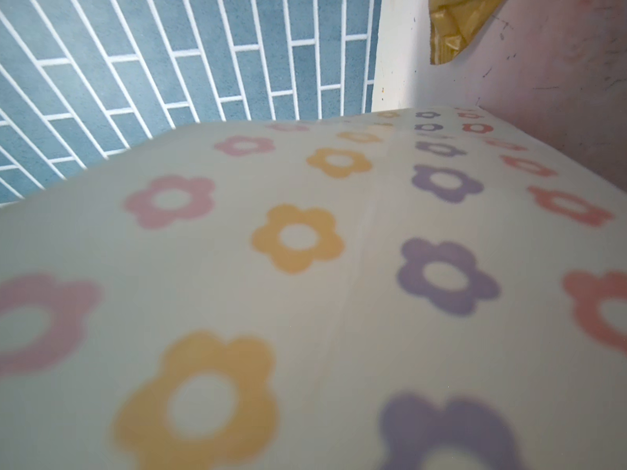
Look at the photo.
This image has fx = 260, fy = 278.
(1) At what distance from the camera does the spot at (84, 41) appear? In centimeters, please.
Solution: It's about 37.1 centimeters away.
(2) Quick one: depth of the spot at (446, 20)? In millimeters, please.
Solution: Close to 178 millimeters.
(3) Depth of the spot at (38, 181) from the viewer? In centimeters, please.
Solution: Close to 48.9 centimeters.
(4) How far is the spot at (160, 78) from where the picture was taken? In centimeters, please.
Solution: It's roughly 41.2 centimeters from the lens.
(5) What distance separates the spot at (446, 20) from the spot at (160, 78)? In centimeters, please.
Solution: About 39.6 centimeters apart.
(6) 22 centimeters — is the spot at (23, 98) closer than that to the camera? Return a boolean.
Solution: false
